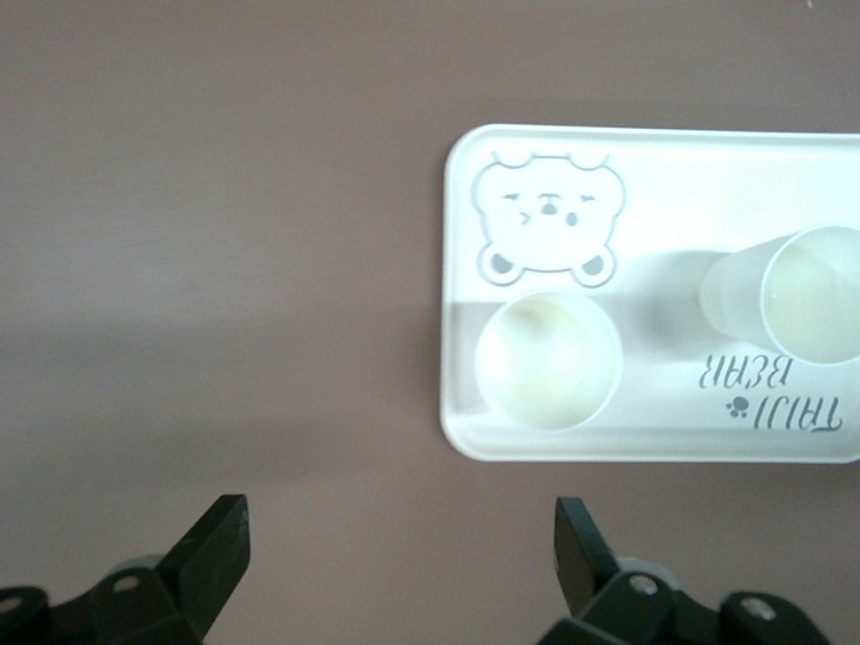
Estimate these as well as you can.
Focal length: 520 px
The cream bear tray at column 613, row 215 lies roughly 26.7 centimetres from the fingertips.
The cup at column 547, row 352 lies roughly 21.5 centimetres from the fingertips.
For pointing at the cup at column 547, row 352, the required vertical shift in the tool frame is up.
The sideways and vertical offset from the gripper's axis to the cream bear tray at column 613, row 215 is 13.1 centimetres to the right and 12.1 centimetres up.
